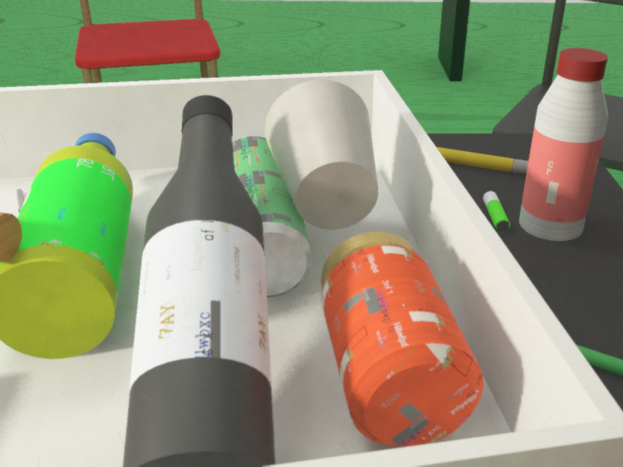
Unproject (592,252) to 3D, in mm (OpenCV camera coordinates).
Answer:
(195, 13, 478)

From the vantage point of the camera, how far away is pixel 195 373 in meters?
0.280

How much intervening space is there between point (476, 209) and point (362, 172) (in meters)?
0.072

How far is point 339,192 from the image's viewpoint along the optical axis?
418mm

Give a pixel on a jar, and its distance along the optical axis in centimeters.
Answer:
(396, 343), 30.3 centimeters

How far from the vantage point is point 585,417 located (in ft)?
0.859

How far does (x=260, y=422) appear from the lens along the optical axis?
0.281 meters

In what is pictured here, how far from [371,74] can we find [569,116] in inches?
7.09

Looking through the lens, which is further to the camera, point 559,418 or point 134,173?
point 134,173

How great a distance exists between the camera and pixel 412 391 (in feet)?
0.999

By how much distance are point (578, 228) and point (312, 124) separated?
20.9 centimetres

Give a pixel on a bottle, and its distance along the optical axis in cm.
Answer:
[202,313], 29.9 cm

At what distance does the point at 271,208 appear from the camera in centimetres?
42.2

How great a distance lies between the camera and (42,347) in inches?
15.10

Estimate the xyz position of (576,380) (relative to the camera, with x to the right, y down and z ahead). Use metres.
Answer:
(0.102, 0.057, 0.267)

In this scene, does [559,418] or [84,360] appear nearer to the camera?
[559,418]

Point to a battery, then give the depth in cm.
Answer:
(496, 211), 50.8 cm

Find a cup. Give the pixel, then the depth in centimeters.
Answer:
(324,152), 41.0 centimeters

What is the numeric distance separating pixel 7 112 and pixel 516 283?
0.413 meters

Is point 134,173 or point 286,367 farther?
point 134,173

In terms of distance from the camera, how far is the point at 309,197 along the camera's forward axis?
41.8 centimetres
